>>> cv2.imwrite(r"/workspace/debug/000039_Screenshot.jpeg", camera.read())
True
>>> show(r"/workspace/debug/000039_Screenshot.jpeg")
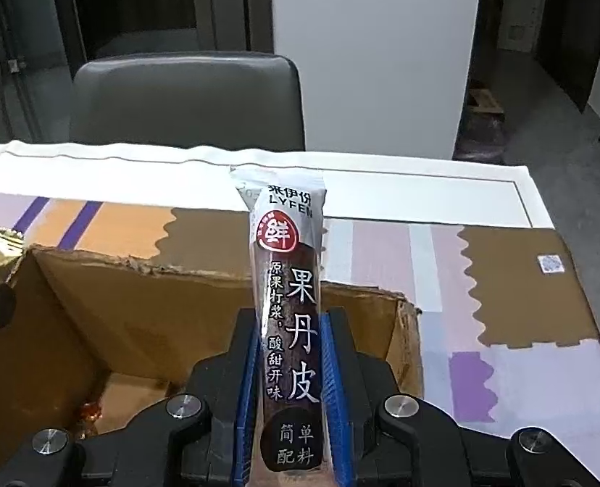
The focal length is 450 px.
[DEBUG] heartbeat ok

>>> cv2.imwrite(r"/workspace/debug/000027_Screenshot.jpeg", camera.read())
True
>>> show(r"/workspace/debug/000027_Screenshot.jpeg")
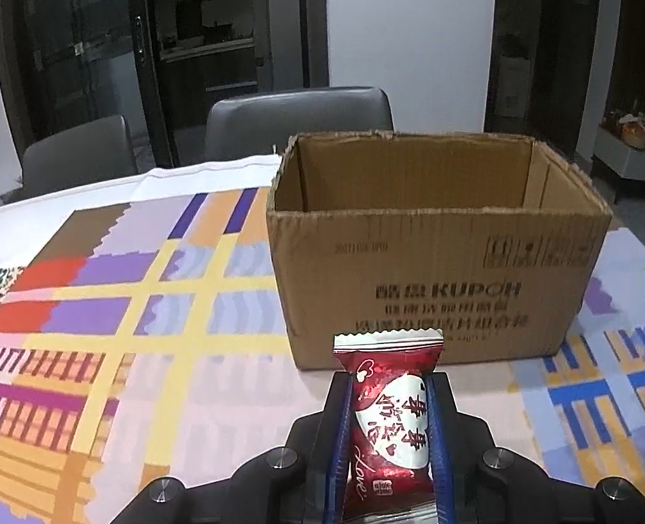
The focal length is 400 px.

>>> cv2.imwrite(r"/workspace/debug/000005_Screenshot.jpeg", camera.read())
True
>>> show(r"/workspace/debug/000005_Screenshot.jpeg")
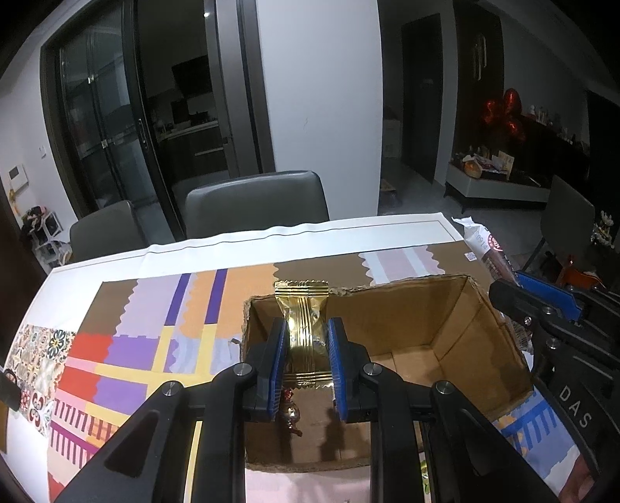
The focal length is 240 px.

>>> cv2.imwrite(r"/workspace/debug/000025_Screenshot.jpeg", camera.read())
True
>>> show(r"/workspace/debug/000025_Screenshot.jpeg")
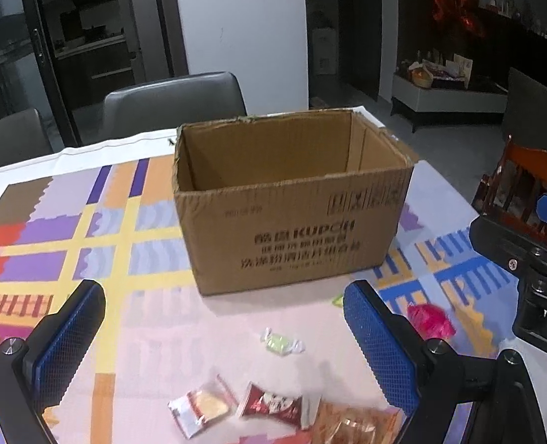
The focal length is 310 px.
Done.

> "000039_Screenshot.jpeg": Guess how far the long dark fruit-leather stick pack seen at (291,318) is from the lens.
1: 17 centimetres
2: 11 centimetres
2: 11 centimetres
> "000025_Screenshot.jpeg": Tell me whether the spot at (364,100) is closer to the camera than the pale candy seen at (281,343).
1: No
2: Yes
1: No
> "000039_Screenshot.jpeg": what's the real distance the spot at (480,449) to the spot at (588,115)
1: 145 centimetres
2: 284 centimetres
2: 284 centimetres
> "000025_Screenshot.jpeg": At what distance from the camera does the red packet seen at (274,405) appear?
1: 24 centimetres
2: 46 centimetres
1: 24 centimetres
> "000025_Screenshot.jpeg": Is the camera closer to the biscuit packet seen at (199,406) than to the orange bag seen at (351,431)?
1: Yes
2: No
2: No
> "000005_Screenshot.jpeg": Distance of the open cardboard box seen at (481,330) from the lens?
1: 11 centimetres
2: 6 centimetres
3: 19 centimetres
3: 19 centimetres
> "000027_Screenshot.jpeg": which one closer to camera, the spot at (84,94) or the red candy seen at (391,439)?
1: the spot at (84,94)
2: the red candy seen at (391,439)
2: the red candy seen at (391,439)
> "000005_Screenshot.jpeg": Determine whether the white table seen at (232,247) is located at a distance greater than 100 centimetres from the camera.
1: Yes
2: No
2: No
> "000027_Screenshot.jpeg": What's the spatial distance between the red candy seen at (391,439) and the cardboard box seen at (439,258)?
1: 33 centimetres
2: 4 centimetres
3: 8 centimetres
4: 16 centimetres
4: 16 centimetres
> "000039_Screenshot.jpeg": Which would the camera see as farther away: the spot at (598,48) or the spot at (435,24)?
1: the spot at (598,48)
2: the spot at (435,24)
1: the spot at (598,48)
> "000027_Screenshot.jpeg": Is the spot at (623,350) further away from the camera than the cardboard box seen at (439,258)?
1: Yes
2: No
1: Yes
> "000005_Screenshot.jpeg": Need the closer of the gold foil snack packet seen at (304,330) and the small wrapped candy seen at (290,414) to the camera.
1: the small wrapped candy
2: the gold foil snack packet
2: the gold foil snack packet
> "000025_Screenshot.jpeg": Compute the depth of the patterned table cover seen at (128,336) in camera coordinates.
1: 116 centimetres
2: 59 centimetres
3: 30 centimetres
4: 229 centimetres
3: 30 centimetres
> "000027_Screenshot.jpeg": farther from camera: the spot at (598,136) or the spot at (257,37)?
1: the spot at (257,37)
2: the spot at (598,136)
2: the spot at (598,136)
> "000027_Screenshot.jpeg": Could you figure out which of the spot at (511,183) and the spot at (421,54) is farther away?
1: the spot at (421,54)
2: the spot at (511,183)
1: the spot at (421,54)
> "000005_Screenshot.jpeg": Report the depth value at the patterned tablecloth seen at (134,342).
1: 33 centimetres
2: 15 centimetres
1: 33 centimetres
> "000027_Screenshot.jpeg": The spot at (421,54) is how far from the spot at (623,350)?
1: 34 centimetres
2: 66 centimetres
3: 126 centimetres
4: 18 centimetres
3: 126 centimetres
